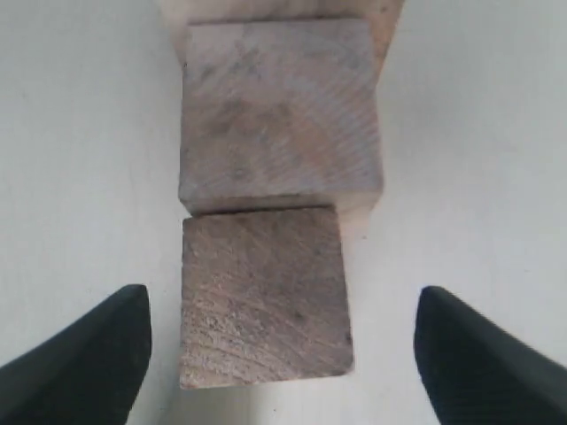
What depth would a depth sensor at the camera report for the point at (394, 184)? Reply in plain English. The range from the camera to the point at (394, 184) is 18.5 cm.
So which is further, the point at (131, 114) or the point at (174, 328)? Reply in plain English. When the point at (131, 114) and the point at (174, 328) are compared by camera distance, the farther is the point at (131, 114).
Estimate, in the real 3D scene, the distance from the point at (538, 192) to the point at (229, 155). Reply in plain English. The estimated distance from the point at (229, 155) to the point at (538, 192) is 13.5 cm.
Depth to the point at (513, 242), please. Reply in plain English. The picture puts the point at (513, 242) at a depth of 17.6 cm.
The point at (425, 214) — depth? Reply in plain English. Relative to the camera, the point at (425, 214) sits at a depth of 18.1 cm.
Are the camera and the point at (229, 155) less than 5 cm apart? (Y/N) N.
